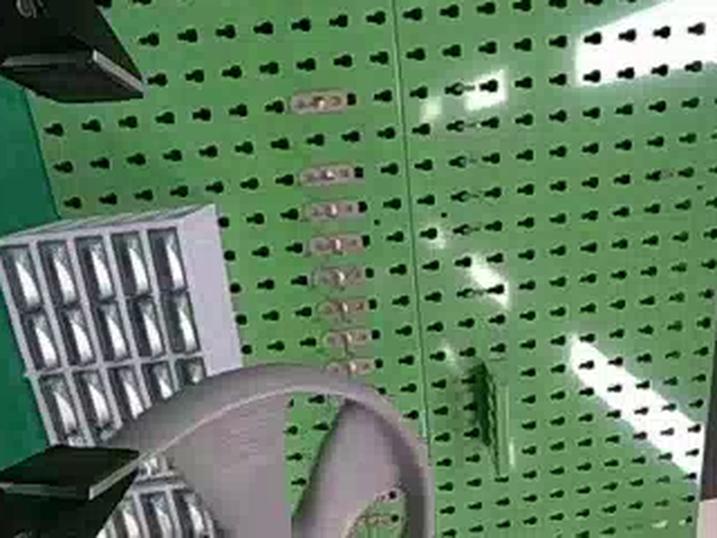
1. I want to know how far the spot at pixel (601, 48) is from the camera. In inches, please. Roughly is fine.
It's 26 in away.
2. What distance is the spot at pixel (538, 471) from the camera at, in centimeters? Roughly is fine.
Approximately 83 cm.
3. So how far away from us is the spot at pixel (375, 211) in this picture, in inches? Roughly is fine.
Roughly 28 in from the viewpoint.
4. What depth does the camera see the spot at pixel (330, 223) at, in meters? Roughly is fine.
About 0.70 m from the camera.
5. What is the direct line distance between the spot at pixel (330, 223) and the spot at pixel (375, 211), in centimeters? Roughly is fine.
Roughly 7 cm.
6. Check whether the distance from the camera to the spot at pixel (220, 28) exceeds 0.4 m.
Yes.
